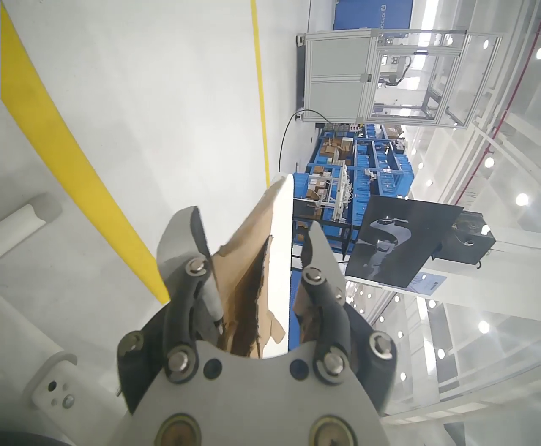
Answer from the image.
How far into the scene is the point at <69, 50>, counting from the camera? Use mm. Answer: ~450 mm
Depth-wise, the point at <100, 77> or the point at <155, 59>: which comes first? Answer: The point at <100, 77>
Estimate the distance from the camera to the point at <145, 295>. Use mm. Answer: ~838 mm
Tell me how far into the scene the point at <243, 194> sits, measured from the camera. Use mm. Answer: ~1594 mm
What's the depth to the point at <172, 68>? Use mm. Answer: ~763 mm
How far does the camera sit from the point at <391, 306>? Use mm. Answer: ~6196 mm
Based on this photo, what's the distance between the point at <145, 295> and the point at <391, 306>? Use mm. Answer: ~7450 mm
